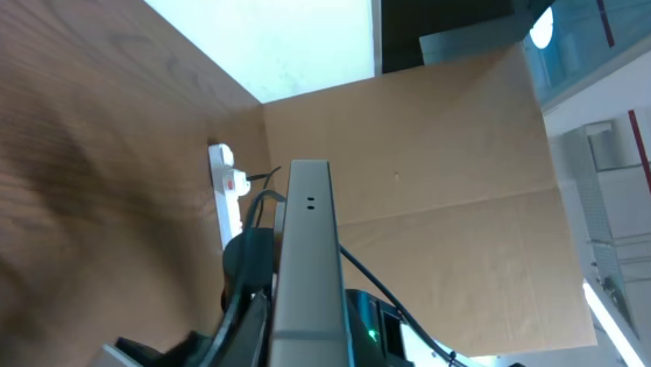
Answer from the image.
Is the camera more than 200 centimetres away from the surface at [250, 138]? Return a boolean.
false
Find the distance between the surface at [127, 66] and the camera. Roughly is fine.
52 centimetres
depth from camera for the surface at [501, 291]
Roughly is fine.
100 centimetres
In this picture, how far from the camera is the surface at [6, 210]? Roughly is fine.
31 centimetres
